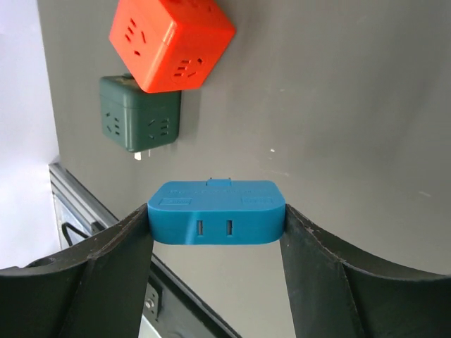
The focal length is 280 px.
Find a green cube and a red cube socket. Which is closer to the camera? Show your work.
Green cube: at (139, 115), depth ≈ 23.3 cm
Red cube socket: at (170, 41), depth ≈ 17.2 cm
Compare the depths: 17.2 < 23.3
Closer: red cube socket
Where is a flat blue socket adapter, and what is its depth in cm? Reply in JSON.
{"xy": [216, 212], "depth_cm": 11.9}
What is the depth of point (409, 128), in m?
0.150
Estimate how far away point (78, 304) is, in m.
0.063
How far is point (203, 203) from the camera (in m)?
0.129
